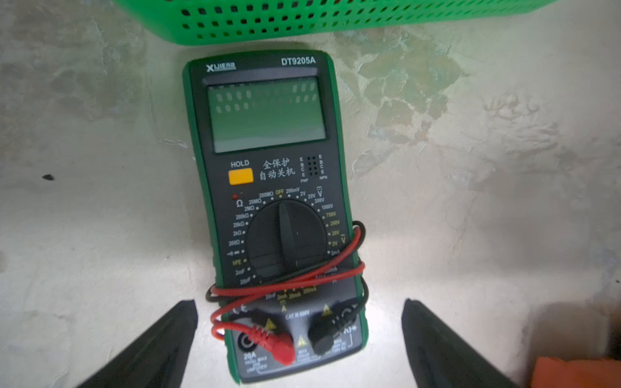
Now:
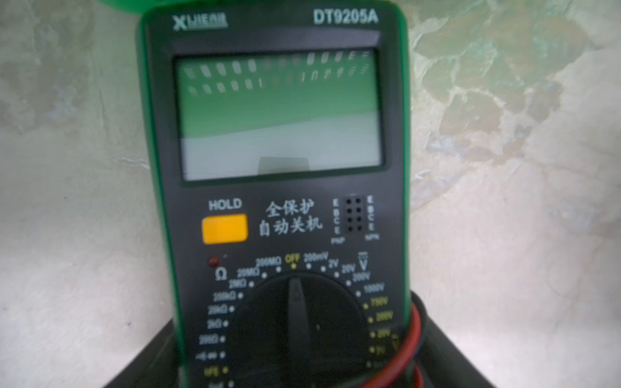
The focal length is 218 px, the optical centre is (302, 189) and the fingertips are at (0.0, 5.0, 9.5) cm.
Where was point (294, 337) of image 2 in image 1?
[284, 236]
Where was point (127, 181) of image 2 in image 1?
[168, 154]
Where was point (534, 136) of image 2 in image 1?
[432, 128]
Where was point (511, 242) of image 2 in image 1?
[422, 195]
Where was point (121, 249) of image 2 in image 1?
[164, 202]
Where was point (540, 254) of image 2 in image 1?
[441, 203]
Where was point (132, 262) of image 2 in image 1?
[171, 212]
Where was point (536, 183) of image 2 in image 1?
[436, 157]
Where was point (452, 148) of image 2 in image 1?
[384, 135]
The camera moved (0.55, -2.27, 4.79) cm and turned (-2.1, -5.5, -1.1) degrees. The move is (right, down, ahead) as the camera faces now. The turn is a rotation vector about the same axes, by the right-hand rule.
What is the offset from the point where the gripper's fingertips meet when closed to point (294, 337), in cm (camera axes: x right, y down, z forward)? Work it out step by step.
In image 1: (284, 236)
Lens distortion: small
With the camera's turn undone = (284, 236) rotated by (2.1, 5.5, 1.1) degrees = (304, 227)
Disparity in y = 227 - 337 = -110 px
Pixels from centre = 227 - 189 = 38 px
Depth = (focal length × move down - pixels from centre × move ahead) / disparity = (218 × (-2.27) - 38 × 4.79) / (-110) = (-494.86 - 182.02) / (-110) = -676.88 / (-110) = 6.2 cm
Right of the camera ≈ -0.2 cm
Down from the camera ≈ 3.9 cm
From the fingertips = (right, down, depth) - fingertips = (-0.2, 3.9, 6.2) - (0.0, 5.0, 9.5) = (-0.2, -1.1, -3.3) cm
Between the fingers? no
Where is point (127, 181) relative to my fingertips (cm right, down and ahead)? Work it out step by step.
In image 1: (168, 154)
Lens distortion: small
With the camera's turn undone = (168, 154) rotated by (2.1, 5.5, 1.1) degrees = (195, 146)
Disparity in x = 195 - 127 = 68 px
Pixels from centre = 195 - 302 = -107 px
Depth = (focal length × move right - pixels from centre × move ahead) / disparity = (218 × 0.55 - (-107) × 4.79) / 68 = (119.9 - (-512.53)) / 68 = 632.43 / 68 = 9.3 cm
Right of the camera = (x - centre x) × depth / focal length = (127 - 302) × 9.3 / 218 = -7.5 cm
Down from the camera = (y - centre y) × depth / focal length = (181 - 189) × 9.3 / 218 = -0.3 cm
From the fingertips = (right, down, depth) - fingertips = (-7.5, -0.3, 9.3) - (0.0, 5.0, 9.5) = (-7.5, -5.3, -0.2) cm
Between the fingers? no
